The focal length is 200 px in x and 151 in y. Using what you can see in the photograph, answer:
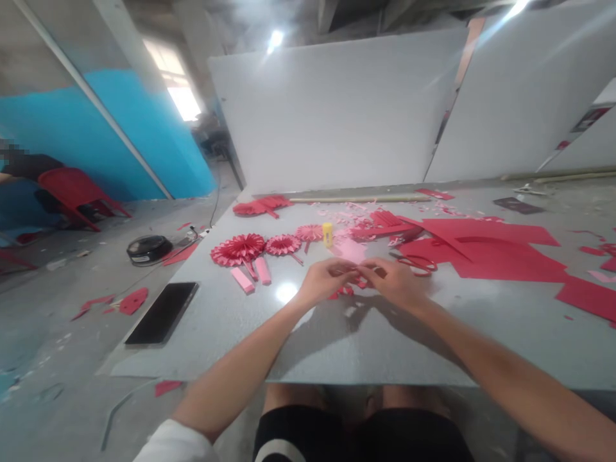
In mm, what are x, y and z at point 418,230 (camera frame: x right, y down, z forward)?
(327, -3, 615)

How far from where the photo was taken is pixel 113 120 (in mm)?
2425

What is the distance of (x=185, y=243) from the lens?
6.876 feet

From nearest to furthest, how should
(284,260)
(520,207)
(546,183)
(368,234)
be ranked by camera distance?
(284,260) → (368,234) → (520,207) → (546,183)

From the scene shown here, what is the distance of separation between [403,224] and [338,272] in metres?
0.362

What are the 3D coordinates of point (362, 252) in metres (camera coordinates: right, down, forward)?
(0.147, 0.078, 0.558)

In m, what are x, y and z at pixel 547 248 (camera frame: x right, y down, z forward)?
(0.594, 0.058, 0.523)

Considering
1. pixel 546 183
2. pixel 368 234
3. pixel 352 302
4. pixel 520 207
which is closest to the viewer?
pixel 352 302

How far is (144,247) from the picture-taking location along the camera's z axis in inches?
75.74

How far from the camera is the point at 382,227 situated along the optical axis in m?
0.647

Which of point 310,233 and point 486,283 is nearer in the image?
point 486,283

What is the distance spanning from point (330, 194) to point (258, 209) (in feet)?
1.134

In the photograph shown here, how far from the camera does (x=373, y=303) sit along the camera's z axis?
41.9 cm

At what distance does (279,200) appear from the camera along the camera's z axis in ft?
2.901

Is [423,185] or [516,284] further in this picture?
[423,185]

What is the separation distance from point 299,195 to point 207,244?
0.506m

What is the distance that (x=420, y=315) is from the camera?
0.324 m

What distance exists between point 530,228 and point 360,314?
62.9 centimetres

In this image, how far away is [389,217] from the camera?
691mm

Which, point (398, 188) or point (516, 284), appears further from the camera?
point (398, 188)

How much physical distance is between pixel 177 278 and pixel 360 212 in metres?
0.633

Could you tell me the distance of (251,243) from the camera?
1.920 feet

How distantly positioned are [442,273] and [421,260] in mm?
55
